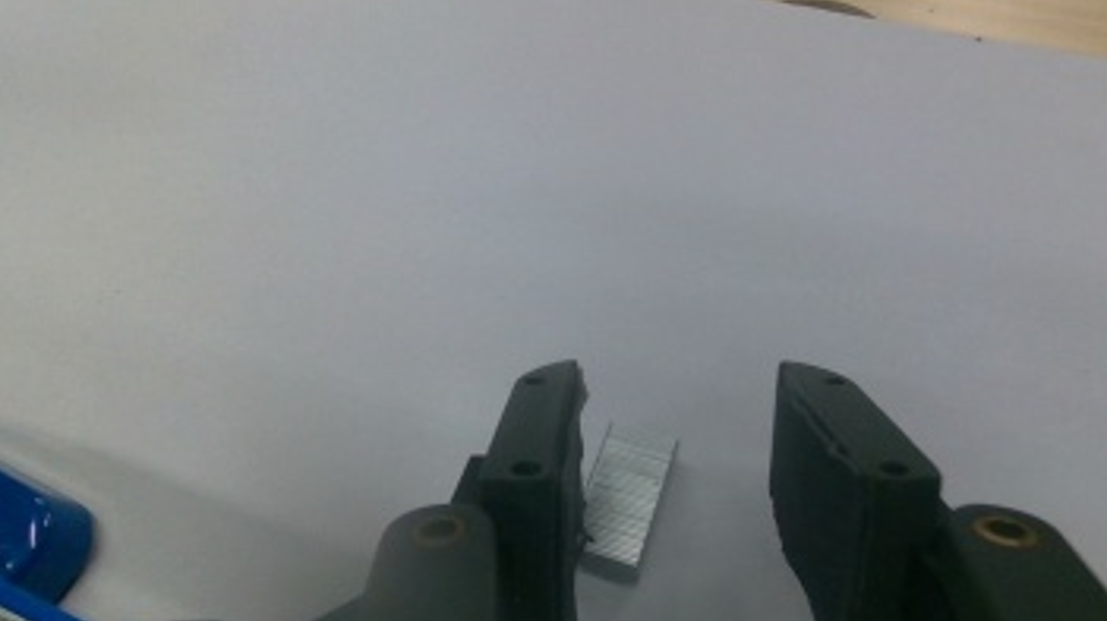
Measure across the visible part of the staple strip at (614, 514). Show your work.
Physical size ≈ 2.6 cm
Edges: (597, 571), (642, 429)
Apparent size = sqrt((642 - 597)^2 + (571 - 429)^2) = 149 px
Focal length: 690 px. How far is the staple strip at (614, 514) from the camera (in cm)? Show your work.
Depth = focal length * physical size / apparent size = 690 * 2.6 / 149 = 12.0 cm
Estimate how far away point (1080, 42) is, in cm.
22.6
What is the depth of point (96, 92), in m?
0.193
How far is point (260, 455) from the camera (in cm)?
13.0
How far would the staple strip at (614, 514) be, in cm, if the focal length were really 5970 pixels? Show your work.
Depth = focal length * physical size / apparent size = 5970 * 2.6 / 149 = 104.2 cm
